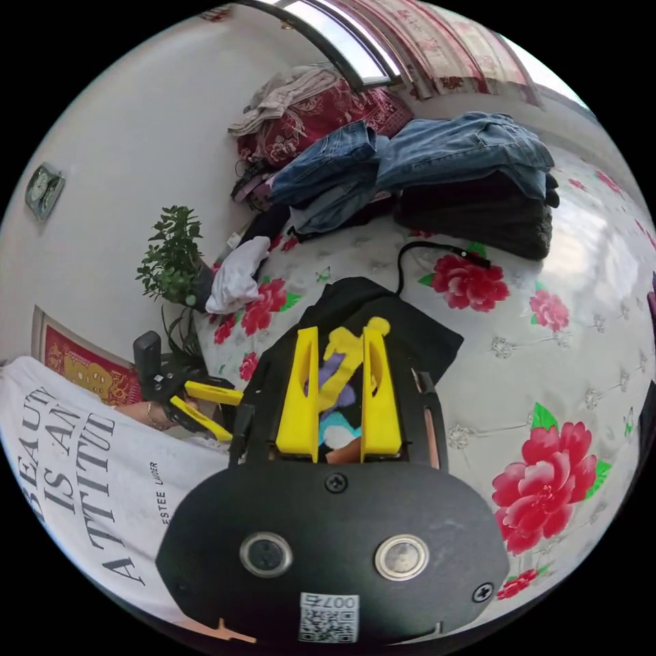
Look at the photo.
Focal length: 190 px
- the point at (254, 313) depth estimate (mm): 620
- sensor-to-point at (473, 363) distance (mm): 243
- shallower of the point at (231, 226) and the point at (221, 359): point at (221, 359)
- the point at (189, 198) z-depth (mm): 827
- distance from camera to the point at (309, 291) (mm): 516
